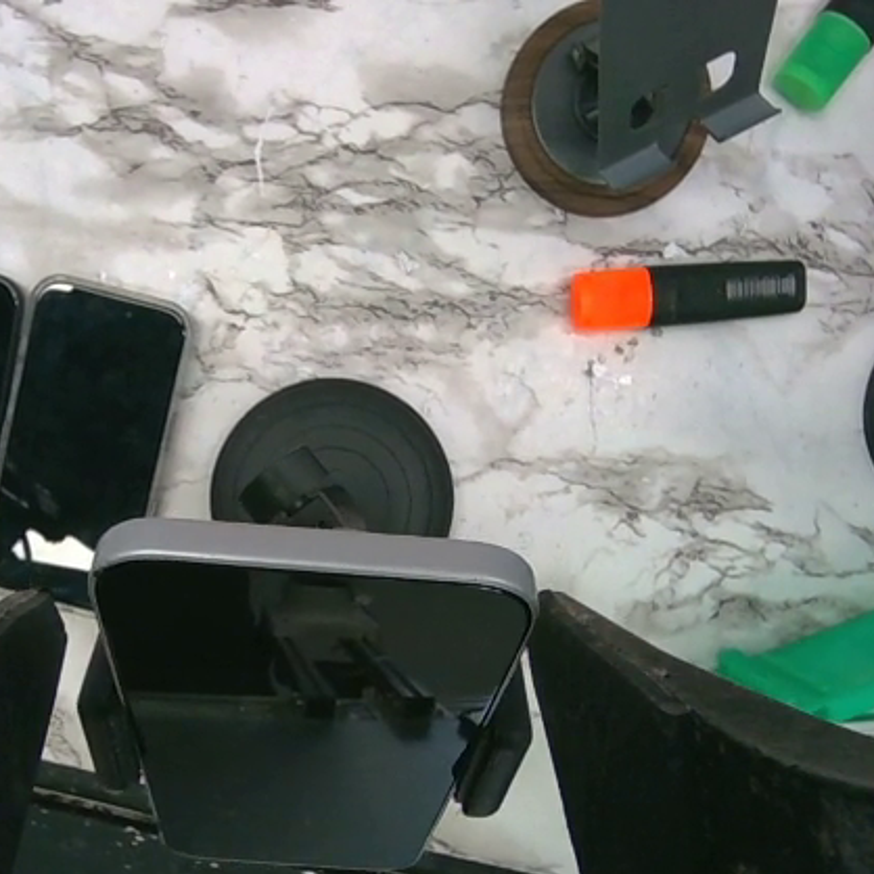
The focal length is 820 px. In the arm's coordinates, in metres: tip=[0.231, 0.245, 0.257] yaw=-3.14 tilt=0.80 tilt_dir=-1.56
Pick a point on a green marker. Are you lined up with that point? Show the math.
Green marker: at (820, 72)
Where the gripper would land, going straight down: (290, 615)
Gap right in the image ≈ 0.221 m
Gap up in the image ≈ 0.194 m
Image right, in the arm's axes = (cos(yaw), sin(yaw)) = (cos(-3.14), sin(-3.14)) = (-1.000, -0.002)
Image up, in the arm's axes = (-sin(yaw), cos(yaw)) = (0.002, -1.000)
Move = gap right × image right + gap up × image up = 0.221 × (-1.000, -0.002) + 0.194 × (0.002, -1.000) = (-0.221, -0.194) m
Target = tip + move = (0.231, 0.245) + (-0.221, -0.194) = (0.010, 0.051) m
Length of the move = √((-0.221)² + (-0.194)²) = 0.294 m
Lined up (within 0.02 m)? 0.294 ≥ 0.02, so no
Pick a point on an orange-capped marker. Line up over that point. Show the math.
Orange-capped marker: at (661, 293)
Where the gripper would land, going straight down: (290, 615)
Gap right in the image ≈ 0.153 m
Gap up in the image ≈ 0.099 m
Image right, in the arm's axes = (cos(yaw), sin(yaw)) = (cos(-3.14), sin(-3.14)) = (-1.000, -0.002)
Image up, in the arm's axes = (-sin(yaw), cos(yaw)) = (0.002, -1.000)
Move = gap right × image right + gap up × image up = 0.153 × (-1.000, -0.002) + 0.099 × (0.002, -1.000) = (-0.153, -0.099) m
Target = tip + move = (0.231, 0.245) + (-0.153, -0.099) = (0.078, 0.146) m
Length of the move = √((-0.153)² + (-0.099)²) = 0.182 m
Already lined up (within 0.02 m)? 0.182 ≥ 0.02, so no
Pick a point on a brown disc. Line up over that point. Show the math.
Brown disc: at (582, 197)
Where the gripper would land, going straight down: (290, 615)
Gap right in the image ≈ 0.120 m
Gap up in the image ≈ 0.144 m
Image right, in the arm's axes = (cos(yaw), sin(yaw)) = (cos(-3.14), sin(-3.14)) = (-1.000, -0.002)
Image up, in the arm's axes = (-sin(yaw), cos(yaw)) = (0.002, -1.000)
Move = gap right × image right + gap up × image up = 0.120 × (-1.000, -0.002) + 0.144 × (0.002, -1.000) = (-0.120, -0.144) m
Target = tip + move = (0.231, 0.245) + (-0.120, -0.144) = (0.111, 0.101) m
Length of the move = √((-0.120)² + (-0.144)²) = 0.187 m
Already lined up (within 0.02 m)? 0.187 ≥ 0.02, so no
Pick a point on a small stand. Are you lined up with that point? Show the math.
Small stand: at (611, 99)
Where the gripper would land, going straight down: (290, 615)
Gap right in the image ≈ 0.109 m
Gap up in the image ≈ 0.157 m
Image right, in the arm's axes = (cos(yaw), sin(yaw)) = (cos(-3.14), sin(-3.14)) = (-1.000, -0.002)
Image up, in the arm's axes = (-sin(yaw), cos(yaw)) = (0.002, -1.000)
Move = gap right × image right + gap up × image up = 0.109 × (-1.000, -0.002) + 0.157 × (0.002, -1.000) = (-0.109, -0.157) m
Target = tip + move = (0.231, 0.245) + (-0.109, -0.157) = (0.122, 0.088) m
Length of the move = √((-0.109)² + (-0.157)²) = 0.191 m
Lined up (within 0.02 m)? 0.191 ≥ 0.02, so no
